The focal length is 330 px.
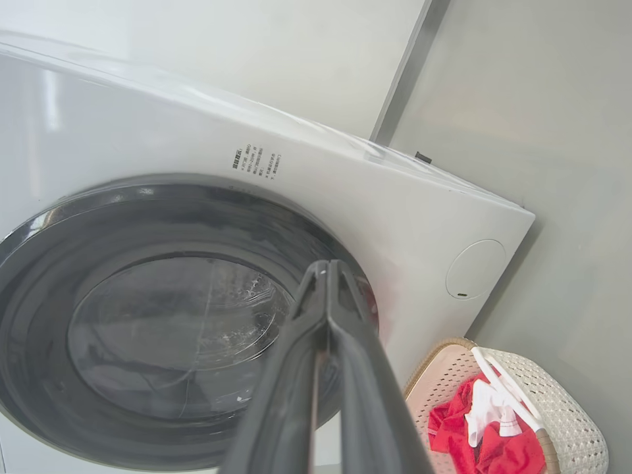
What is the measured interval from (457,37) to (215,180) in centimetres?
87.2

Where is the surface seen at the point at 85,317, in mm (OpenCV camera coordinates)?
(-279, 98, 403)

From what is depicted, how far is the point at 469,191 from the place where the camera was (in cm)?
46.8

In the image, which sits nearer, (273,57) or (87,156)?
(87,156)

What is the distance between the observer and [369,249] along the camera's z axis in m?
0.445

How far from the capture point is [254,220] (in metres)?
0.376

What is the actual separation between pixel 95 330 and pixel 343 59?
872 millimetres

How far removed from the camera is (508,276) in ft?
1.812

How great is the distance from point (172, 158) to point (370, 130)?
805mm

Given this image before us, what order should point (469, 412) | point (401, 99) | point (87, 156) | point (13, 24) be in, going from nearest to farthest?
point (87, 156) < point (469, 412) < point (13, 24) < point (401, 99)

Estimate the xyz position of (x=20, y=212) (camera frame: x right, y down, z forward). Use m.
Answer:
(-0.300, -0.025, 0.347)

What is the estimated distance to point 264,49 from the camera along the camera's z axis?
887 millimetres

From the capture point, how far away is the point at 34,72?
0.308 metres

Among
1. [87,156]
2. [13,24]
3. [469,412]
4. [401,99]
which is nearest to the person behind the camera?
[87,156]

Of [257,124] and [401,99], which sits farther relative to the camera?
[401,99]

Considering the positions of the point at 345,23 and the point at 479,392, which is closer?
the point at 479,392

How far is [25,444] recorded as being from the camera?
18.47 inches

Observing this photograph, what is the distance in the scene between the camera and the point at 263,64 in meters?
0.901

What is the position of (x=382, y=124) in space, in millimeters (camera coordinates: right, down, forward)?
(213, -359, 1053)

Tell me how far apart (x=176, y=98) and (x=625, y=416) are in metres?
0.619

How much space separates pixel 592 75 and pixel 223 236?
24.25 inches

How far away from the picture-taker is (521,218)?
1.597 ft

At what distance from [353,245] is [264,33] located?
27.85 inches
